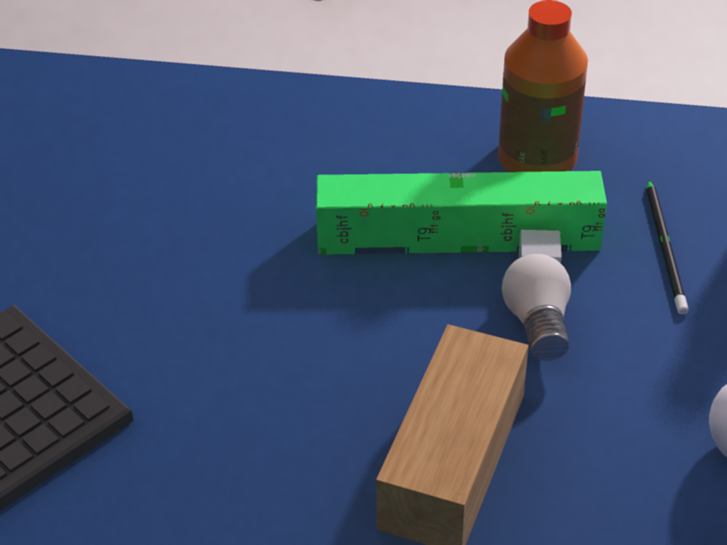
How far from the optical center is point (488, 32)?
7.492 feet

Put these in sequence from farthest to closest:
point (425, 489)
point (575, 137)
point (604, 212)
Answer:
point (575, 137) → point (604, 212) → point (425, 489)

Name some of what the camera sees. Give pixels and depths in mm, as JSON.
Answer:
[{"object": "box", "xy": [457, 211], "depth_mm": 1003}, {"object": "block", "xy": [451, 438], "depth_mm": 849}]

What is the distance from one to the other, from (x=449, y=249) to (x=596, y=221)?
0.339 feet

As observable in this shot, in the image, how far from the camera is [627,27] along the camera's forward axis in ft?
7.51

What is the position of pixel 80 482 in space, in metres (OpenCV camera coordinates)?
(-0.171, 0.128, 0.890)

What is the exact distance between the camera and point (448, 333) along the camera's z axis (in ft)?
2.98

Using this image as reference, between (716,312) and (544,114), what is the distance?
0.606 feet

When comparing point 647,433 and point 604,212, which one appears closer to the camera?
point 647,433

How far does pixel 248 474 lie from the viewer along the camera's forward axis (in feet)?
2.93

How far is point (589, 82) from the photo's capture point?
7.179ft

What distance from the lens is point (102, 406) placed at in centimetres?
91.0

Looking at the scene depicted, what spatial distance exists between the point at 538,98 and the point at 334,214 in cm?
16.8

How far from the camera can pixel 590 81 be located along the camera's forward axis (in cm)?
218.9

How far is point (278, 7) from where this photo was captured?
2.34 m

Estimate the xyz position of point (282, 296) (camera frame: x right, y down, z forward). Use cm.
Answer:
(-5.5, 1.6, 100.2)

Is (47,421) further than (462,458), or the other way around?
(47,421)

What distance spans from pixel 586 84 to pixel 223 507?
1438 millimetres
